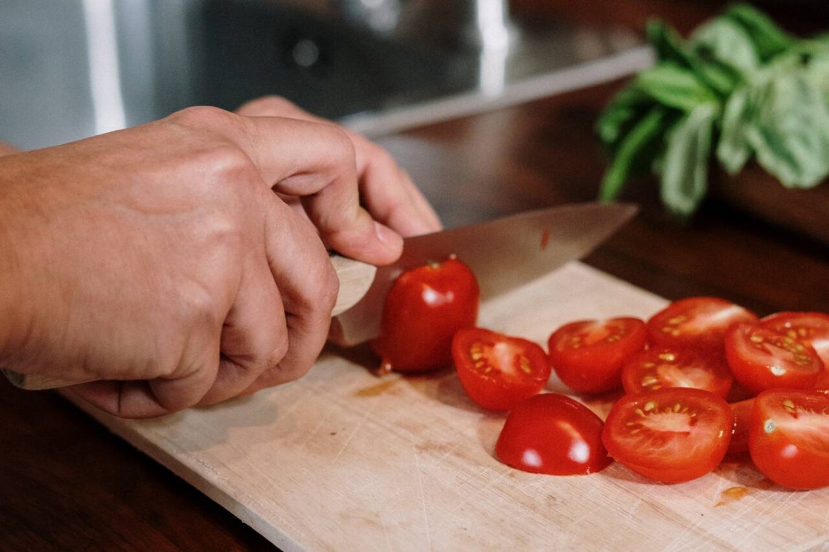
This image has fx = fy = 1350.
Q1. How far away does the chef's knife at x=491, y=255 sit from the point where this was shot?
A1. Somewhere near 0.586 metres.

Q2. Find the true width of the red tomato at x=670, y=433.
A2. Approximately 0.033 metres.

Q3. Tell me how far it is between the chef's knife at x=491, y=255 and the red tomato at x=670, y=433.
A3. 0.134 metres

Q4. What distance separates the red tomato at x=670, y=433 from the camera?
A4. It's 0.485 metres away.

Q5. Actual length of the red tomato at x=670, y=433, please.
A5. Best guess, 0.047 metres.

